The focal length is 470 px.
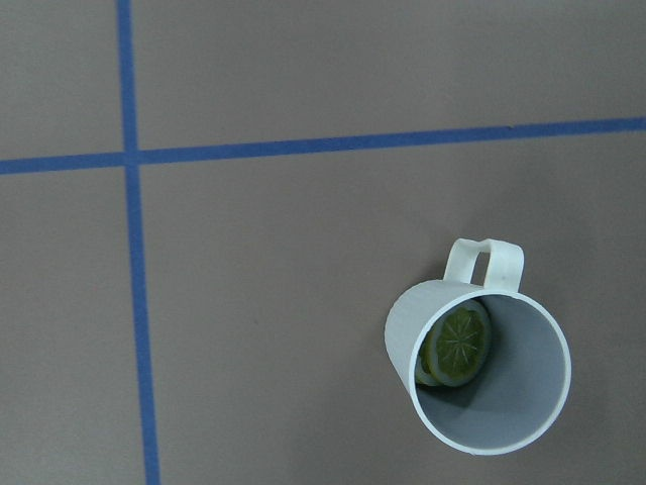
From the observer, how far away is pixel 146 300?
323 mm

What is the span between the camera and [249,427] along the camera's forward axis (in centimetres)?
32.6

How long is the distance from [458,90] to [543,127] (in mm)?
66

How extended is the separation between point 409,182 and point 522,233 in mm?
88

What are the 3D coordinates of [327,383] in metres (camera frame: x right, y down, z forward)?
(0.003, 0.096, 0.327)

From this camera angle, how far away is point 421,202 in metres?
0.328

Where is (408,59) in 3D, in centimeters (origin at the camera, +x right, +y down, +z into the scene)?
(5.9, -13.0, 32.8)

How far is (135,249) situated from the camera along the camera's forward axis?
32.2 cm

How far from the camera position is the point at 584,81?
0.332 meters

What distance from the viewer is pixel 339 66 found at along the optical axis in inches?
12.83

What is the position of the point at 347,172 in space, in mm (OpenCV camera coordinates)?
(17, -51, 326)

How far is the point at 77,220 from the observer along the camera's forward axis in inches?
12.61

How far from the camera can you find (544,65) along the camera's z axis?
0.331 m

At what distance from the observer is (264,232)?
1.066 feet

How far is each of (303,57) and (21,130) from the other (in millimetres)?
199

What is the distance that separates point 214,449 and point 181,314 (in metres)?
0.096

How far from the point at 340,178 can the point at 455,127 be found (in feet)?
0.289

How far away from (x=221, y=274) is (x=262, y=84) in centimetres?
13.4
